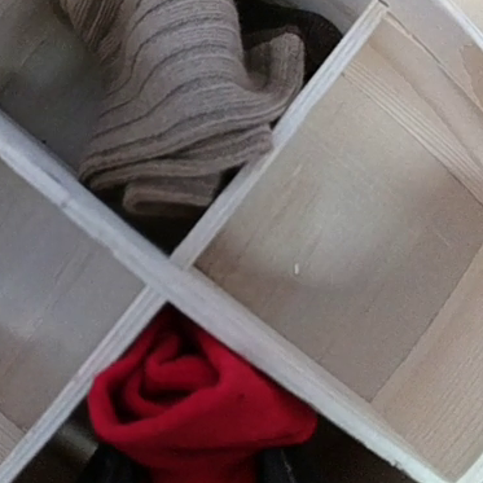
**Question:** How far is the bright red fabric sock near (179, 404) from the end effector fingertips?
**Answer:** The fingertips are 1.3in from the bright red fabric sock near (179, 404).

